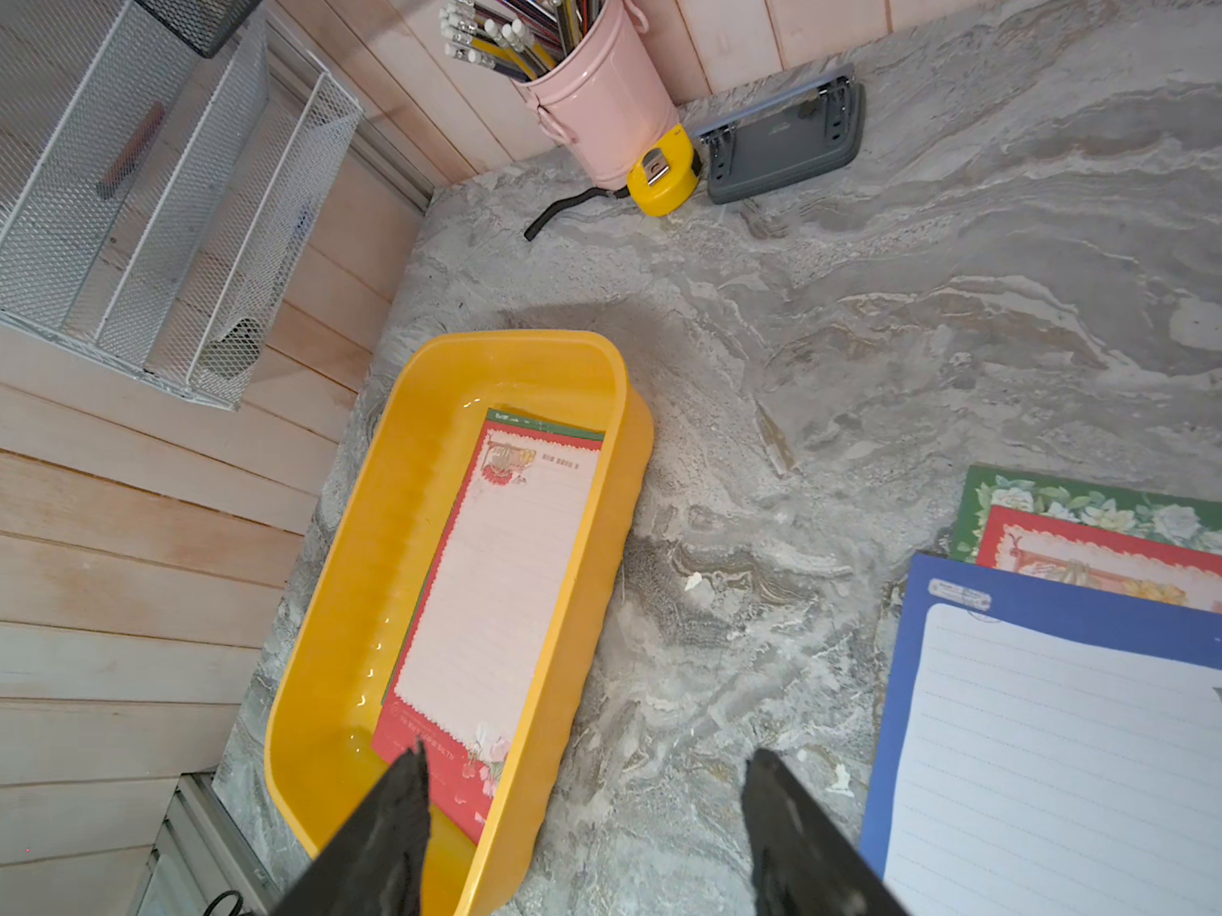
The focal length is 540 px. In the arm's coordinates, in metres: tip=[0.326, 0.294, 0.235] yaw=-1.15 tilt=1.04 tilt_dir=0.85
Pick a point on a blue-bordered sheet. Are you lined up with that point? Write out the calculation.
Blue-bordered sheet: pixel (1102, 753)
Spot straight below the gripper: (857, 761)
Offset right in the image: about 0.090 m
Offset up in the image: about 0.005 m
Image right, in the arm's axes = (cos(yaw), sin(yaw)) = (cos(-1.15), sin(-1.15)) = (0.408, -0.913)
Image up, in the arm's axes = (-sin(yaw), cos(yaw)) = (0.913, 0.408)
Move = offset right * image right + offset up * image up = 0.090 * (0.408, -0.913) + 0.005 * (0.913, 0.408) = (0.041, -0.080) m
Target = tip + move = (0.326, 0.294) + (0.041, -0.080) = (0.367, 0.214) m
Length of the move = sqrt(0.041^2 + (-0.080)^2) = 0.090 m
Lined up (within 0.02 m)? 0.090 >= 0.02, so no
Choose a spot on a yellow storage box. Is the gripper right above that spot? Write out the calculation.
Yellow storage box: pixel (315, 669)
Spot straight below the gripper: (857, 761)
Offset right in the image: about -0.380 m
Offset up in the image: about 0.057 m
Image right, in the arm's axes = (cos(yaw), sin(yaw)) = (cos(-1.15), sin(-1.15)) = (0.408, -0.913)
Image up, in the arm's axes = (-sin(yaw), cos(yaw)) = (0.913, 0.408)
Move = offset right * image right + offset up * image up = -0.380 * (0.408, -0.913) + 0.057 * (0.913, 0.408) = (-0.103, 0.370) m
Target = tip + move = (0.326, 0.294) + (-0.103, 0.370) = (0.223, 0.664) m
Length of the move = sqrt((-0.103)^2 + 0.370^2) = 0.384 m
Lined up (within 0.02 m)? 0.384 >= 0.02, so no
